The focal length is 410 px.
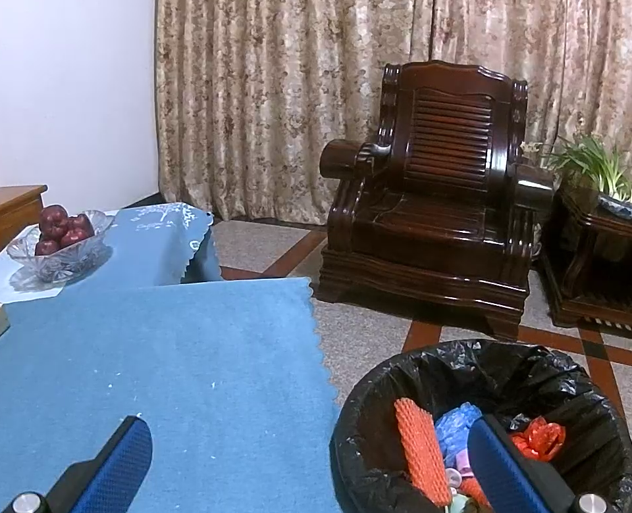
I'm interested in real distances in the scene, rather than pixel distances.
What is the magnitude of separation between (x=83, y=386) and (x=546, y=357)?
24.22 inches

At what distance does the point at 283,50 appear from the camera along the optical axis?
6.971 ft

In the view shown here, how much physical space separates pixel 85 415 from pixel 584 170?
1.873 m

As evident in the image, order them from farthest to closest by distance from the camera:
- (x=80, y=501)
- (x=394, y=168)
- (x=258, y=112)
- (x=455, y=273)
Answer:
(x=258, y=112) > (x=394, y=168) > (x=455, y=273) > (x=80, y=501)

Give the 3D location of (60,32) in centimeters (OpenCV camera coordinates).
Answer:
(-135.4, -128.1, 163.0)

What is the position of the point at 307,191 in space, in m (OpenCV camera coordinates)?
(-0.048, -0.389, 2.411)

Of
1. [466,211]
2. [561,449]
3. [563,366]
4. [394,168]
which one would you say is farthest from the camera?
[394,168]

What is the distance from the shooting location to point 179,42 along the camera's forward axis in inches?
90.14

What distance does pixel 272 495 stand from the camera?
332mm

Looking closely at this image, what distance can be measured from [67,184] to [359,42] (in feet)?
5.722

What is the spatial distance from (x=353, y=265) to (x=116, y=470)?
145.6 centimetres

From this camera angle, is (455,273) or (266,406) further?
(455,273)

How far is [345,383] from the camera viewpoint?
46.47 inches

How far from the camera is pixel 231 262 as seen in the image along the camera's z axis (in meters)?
1.971

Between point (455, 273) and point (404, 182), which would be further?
point (404, 182)

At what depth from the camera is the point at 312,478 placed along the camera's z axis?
0.352 meters

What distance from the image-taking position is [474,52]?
173.5cm

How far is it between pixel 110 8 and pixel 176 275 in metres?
2.068

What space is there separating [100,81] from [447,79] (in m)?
1.903

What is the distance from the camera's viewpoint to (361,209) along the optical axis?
1518 millimetres

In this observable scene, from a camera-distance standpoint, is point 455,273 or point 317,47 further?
point 317,47

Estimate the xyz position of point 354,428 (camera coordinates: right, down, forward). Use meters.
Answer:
(0.039, 0.170, 0.375)

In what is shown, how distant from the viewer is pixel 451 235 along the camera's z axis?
1356 mm
